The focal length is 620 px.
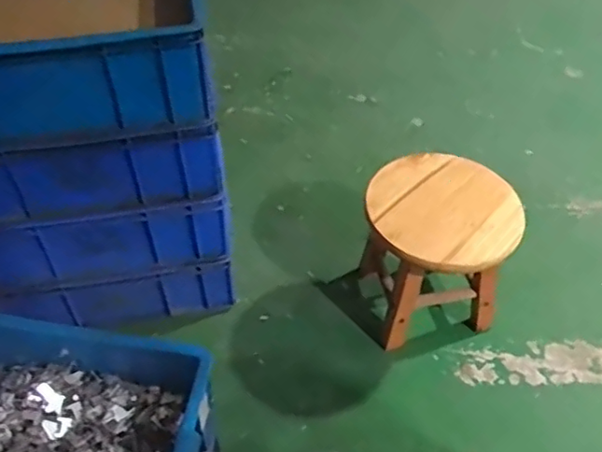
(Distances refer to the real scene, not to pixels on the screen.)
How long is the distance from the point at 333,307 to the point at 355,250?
223 millimetres

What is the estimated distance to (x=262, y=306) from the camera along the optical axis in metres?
1.124

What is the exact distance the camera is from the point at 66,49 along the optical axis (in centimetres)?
72.3

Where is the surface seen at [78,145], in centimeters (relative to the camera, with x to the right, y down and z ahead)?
(-29.3, -10.6, 81.4)

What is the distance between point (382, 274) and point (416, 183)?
20.7cm

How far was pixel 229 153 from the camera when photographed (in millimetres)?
1484

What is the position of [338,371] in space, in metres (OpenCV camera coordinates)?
(0.064, 0.250, 1.064)

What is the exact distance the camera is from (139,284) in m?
1.025

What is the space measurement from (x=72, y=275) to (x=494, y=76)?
44.58 inches

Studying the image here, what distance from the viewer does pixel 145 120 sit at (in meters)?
0.777

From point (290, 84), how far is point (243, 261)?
1.723ft

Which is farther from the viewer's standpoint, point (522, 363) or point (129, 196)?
point (522, 363)

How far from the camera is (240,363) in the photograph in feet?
3.476

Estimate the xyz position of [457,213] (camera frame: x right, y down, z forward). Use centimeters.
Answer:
(24.5, -2.0, 96.5)

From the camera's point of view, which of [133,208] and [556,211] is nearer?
[133,208]

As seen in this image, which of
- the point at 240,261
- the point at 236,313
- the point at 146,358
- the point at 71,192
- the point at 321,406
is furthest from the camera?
the point at 240,261

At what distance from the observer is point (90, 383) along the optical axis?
0.778 meters

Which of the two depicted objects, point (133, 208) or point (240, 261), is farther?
point (240, 261)

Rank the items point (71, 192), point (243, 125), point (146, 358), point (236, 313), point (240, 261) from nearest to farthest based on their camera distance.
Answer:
1. point (146, 358)
2. point (71, 192)
3. point (236, 313)
4. point (240, 261)
5. point (243, 125)

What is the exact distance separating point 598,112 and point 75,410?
1335 millimetres

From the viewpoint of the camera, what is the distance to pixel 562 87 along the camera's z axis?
152.4 cm

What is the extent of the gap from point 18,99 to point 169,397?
43.9cm

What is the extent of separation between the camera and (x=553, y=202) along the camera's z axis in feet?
4.410
